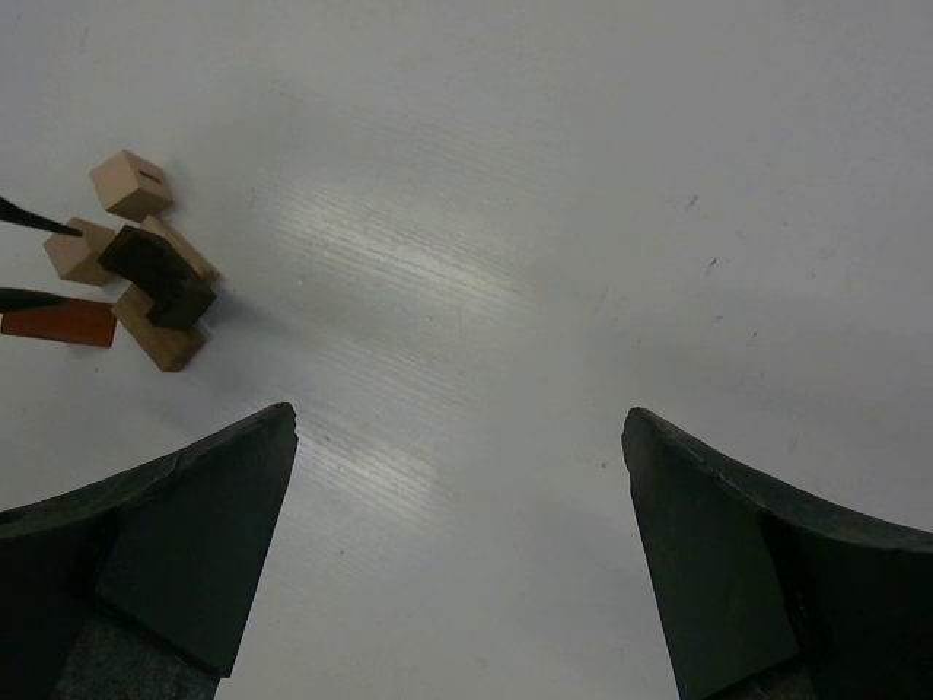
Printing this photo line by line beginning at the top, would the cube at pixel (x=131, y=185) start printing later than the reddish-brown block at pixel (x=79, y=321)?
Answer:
no
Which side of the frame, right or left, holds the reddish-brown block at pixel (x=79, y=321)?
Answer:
left
